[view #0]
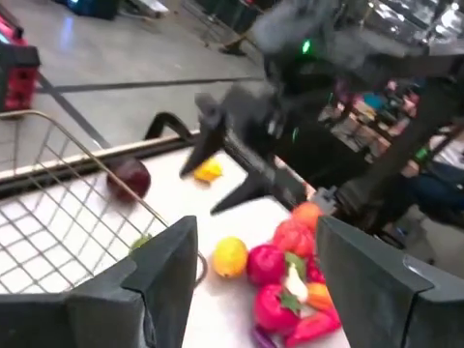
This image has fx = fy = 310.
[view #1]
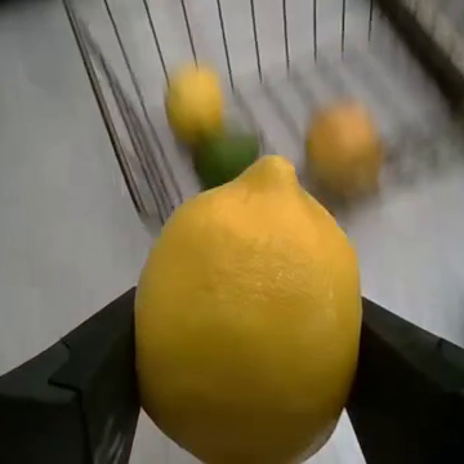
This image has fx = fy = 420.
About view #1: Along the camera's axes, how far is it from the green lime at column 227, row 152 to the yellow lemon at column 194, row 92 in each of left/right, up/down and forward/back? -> 0.025 metres to the left / 0.056 metres up / 0.029 metres forward
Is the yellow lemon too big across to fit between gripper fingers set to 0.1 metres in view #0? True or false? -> false
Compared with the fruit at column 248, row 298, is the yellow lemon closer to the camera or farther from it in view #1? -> farther
